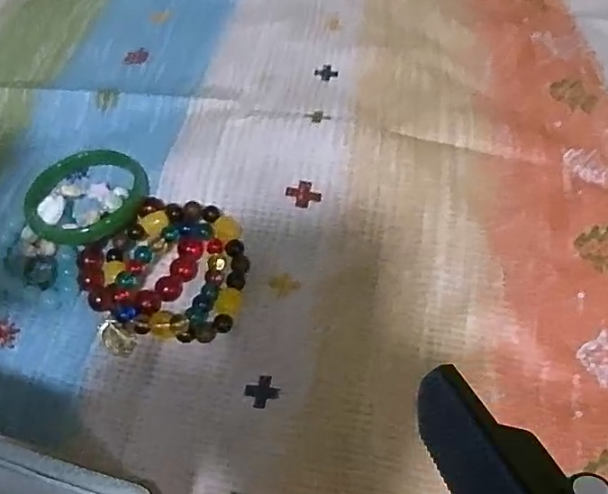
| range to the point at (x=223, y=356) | 0.259m |
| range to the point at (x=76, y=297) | 0.273m |
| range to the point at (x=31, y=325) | 0.262m |
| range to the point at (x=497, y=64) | 0.389m |
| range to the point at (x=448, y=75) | 0.376m |
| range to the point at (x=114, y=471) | 0.227m |
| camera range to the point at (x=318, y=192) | 0.312m |
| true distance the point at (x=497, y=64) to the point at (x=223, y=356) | 0.295m |
